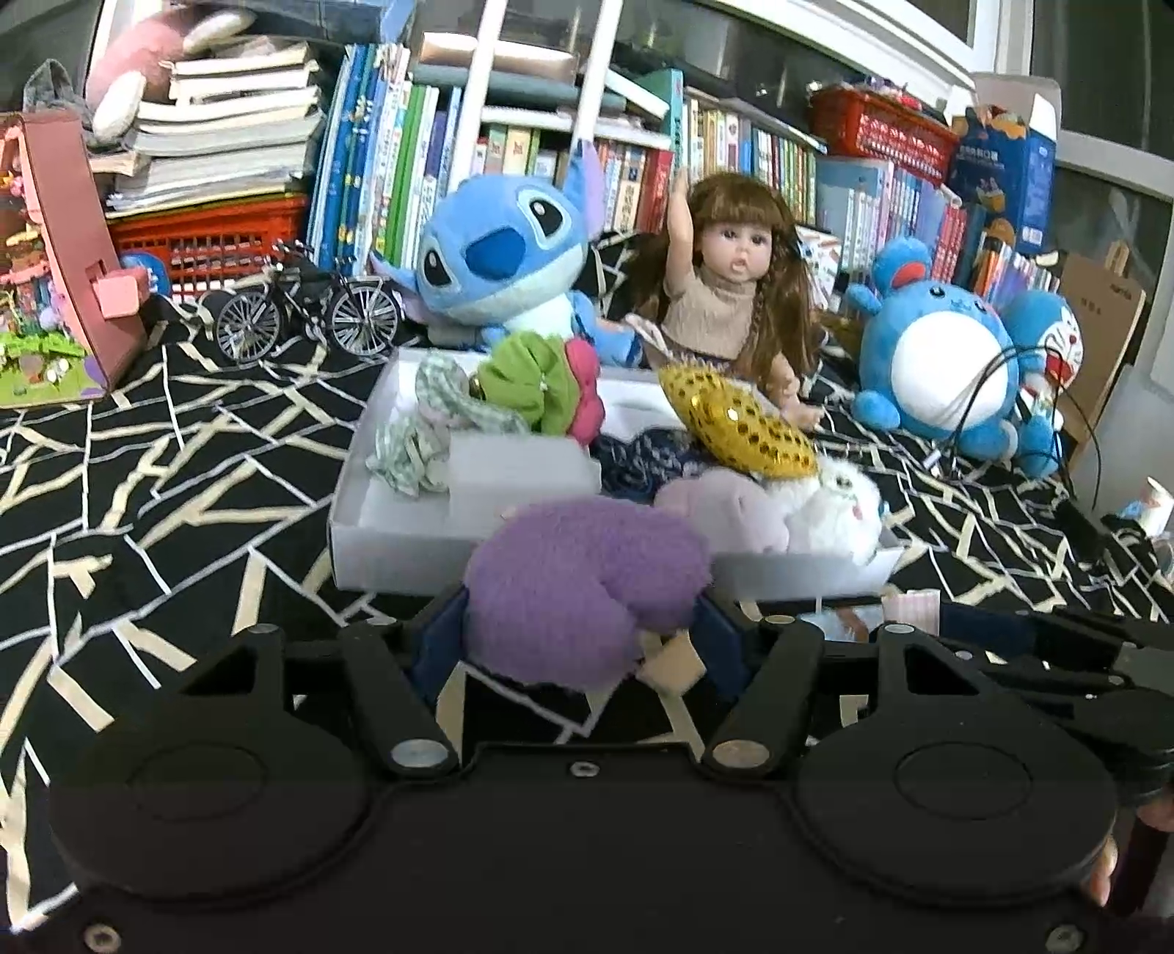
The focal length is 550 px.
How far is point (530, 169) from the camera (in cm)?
50.7
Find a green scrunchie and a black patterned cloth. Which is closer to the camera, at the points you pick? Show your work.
Green scrunchie: pixel (527, 376), depth ≈ 30.6 cm
Black patterned cloth: pixel (165, 511), depth ≈ 23.0 cm
Comparison: 23.0 < 30.6
Answer: black patterned cloth
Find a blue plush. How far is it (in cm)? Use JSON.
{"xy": [503, 243], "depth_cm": 39.4}
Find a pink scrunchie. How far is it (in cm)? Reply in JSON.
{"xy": [580, 356], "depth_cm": 30.7}
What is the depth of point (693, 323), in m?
0.511
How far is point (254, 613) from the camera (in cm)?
19.8
